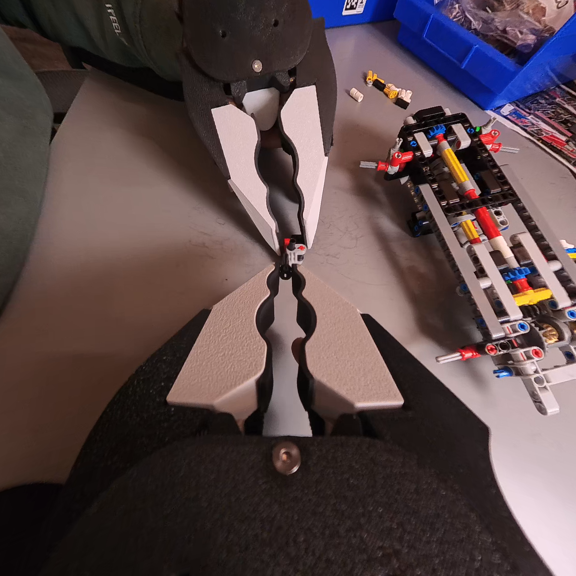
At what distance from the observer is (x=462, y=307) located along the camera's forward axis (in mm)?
197

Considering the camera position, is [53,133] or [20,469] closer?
[20,469]

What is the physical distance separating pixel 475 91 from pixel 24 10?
501 mm

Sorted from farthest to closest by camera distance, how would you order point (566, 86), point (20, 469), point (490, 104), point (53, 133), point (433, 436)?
point (566, 86), point (490, 104), point (53, 133), point (20, 469), point (433, 436)

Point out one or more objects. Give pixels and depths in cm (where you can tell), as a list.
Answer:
- black pin (284, 271)
- blue bin (473, 59): 29.7 cm
- grey table (156, 218): 19.5 cm

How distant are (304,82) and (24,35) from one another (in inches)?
56.39

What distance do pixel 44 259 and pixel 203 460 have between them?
204 millimetres

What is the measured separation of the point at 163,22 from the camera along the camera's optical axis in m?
0.214

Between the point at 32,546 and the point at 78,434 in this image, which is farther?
the point at 78,434

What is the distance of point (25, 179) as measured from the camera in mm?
174

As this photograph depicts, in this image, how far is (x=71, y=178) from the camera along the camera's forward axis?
0.200 meters

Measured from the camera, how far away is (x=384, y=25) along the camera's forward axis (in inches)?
15.64

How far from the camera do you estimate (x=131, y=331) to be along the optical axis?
6.22 inches

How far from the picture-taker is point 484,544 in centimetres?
3.9

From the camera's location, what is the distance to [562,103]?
36.2 cm

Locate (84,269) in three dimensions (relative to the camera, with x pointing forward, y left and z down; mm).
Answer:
(171, 144, -13)

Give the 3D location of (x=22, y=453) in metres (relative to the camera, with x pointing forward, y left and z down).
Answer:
(0.127, 0.139, 0.087)

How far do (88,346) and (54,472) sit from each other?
6.5cm
